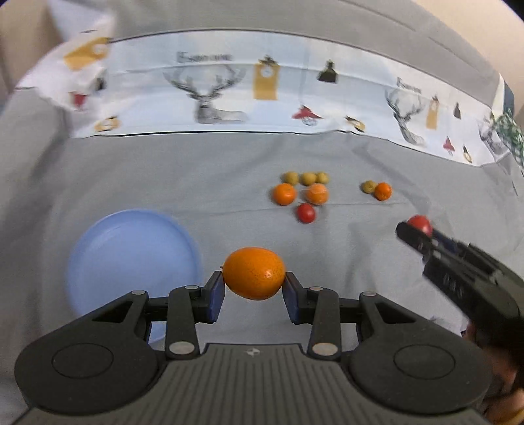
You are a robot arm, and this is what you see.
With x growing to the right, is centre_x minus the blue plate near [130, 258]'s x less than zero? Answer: No.
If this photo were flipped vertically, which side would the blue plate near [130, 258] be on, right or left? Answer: Left.
